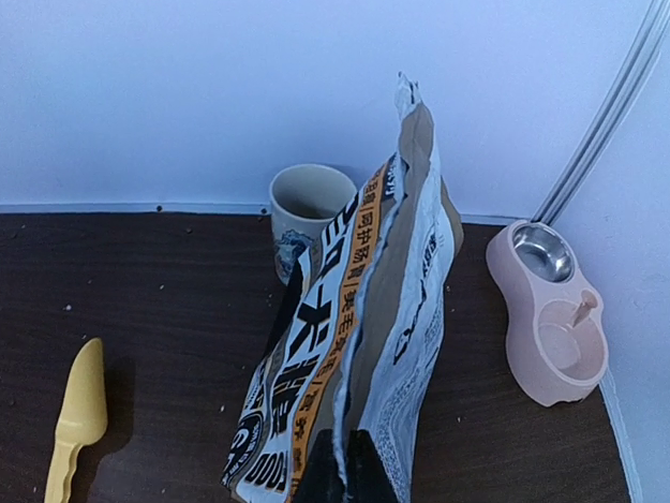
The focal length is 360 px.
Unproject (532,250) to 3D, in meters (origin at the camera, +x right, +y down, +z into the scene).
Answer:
(0.325, -0.001, 0.540)

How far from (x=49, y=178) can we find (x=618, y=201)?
36.50 inches

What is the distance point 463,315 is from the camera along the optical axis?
0.47 m

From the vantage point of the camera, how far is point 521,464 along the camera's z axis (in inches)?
13.46

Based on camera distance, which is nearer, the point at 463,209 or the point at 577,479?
the point at 577,479

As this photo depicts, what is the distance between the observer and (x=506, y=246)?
1.645 feet

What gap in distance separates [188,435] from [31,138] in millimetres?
490

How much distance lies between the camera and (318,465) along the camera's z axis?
0.235ft

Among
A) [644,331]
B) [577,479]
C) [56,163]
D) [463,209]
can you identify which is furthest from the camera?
[463,209]

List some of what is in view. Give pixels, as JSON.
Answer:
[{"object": "pet food bag", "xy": [355, 349]}]

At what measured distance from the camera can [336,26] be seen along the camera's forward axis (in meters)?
0.37

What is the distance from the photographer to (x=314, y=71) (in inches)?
16.10

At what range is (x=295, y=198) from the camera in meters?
0.41

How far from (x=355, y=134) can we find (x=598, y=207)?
426 millimetres

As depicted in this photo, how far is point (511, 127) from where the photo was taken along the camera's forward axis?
48.3cm

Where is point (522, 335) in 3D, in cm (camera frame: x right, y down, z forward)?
(24.3, 10.9, 42.1)

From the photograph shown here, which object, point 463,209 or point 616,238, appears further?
point 463,209

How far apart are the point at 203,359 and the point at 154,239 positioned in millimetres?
205
